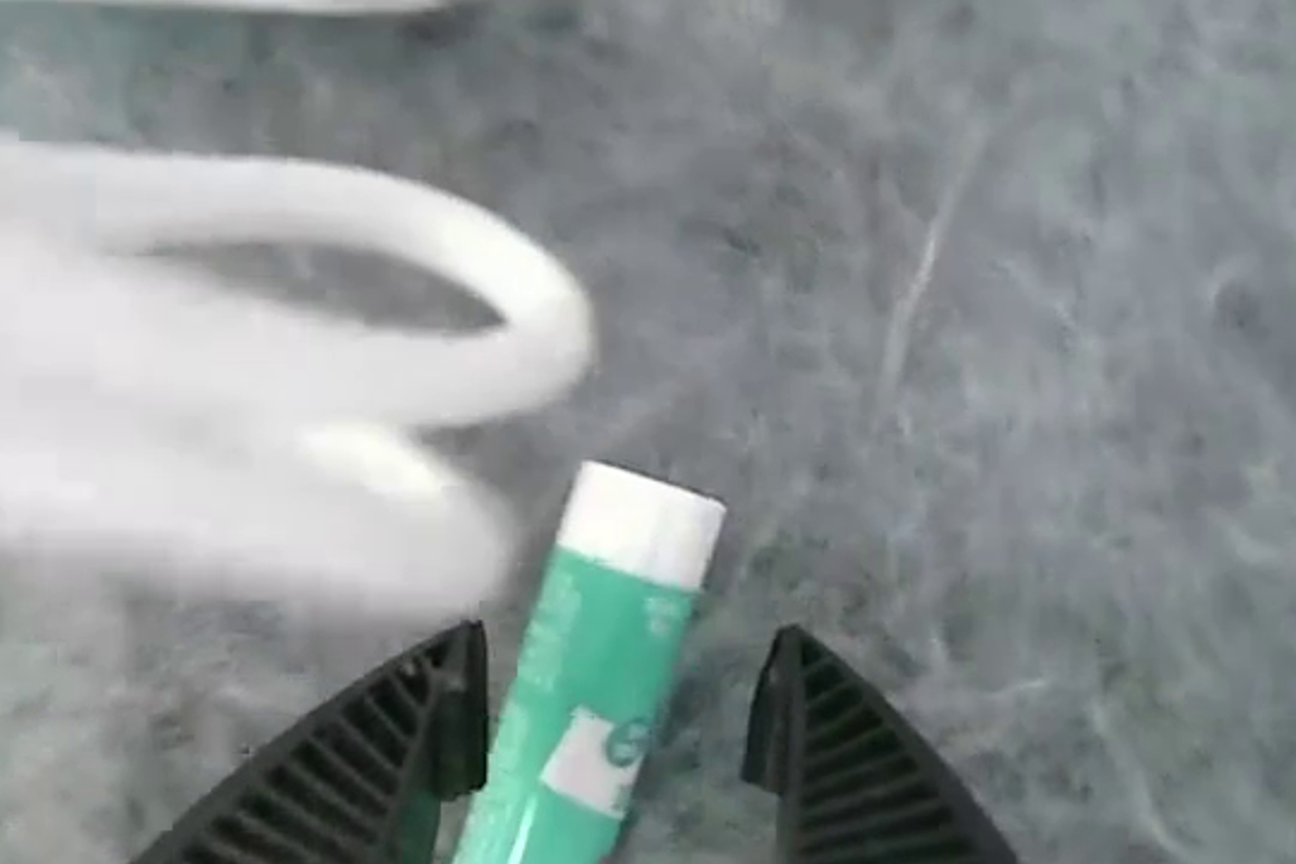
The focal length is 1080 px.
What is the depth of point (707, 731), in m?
0.146
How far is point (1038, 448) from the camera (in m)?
0.142
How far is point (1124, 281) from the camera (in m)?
0.142
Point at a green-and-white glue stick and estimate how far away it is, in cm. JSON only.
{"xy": [592, 728], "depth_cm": 13.3}
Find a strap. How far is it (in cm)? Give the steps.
Position in the image: (295, 319)
Opposite edges: (139, 569), (200, 157)
Apparent size = √((200 − 139)² + (569 − 157)²) = 416 px
True size ≈ 6.4 cm
Distance = focal length × true size ÷ apparent size = 1080 × 6.4 ÷ 416 = 16.6 cm
